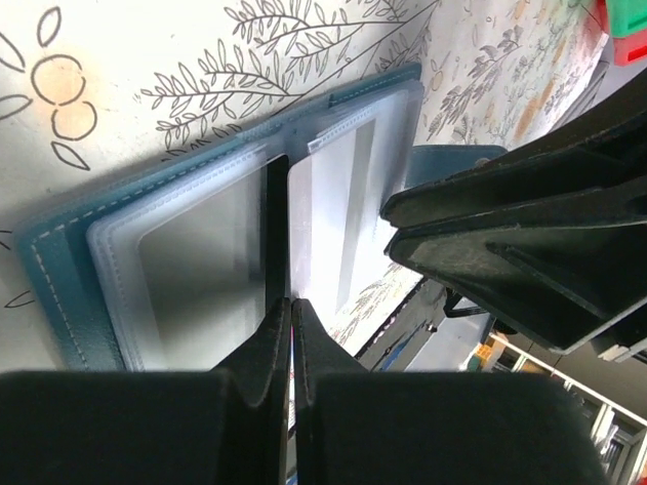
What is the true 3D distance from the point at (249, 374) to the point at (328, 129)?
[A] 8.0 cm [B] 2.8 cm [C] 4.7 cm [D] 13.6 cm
[A] 8.0 cm
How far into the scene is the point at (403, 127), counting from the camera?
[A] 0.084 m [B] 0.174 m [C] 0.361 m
[B] 0.174 m
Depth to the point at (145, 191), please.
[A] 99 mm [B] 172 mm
[A] 99 mm
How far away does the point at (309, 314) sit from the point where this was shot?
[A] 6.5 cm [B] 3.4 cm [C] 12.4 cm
[C] 12.4 cm
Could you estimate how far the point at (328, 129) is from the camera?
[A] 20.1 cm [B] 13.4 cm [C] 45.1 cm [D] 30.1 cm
[B] 13.4 cm
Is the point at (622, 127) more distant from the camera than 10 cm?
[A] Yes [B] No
[A] Yes
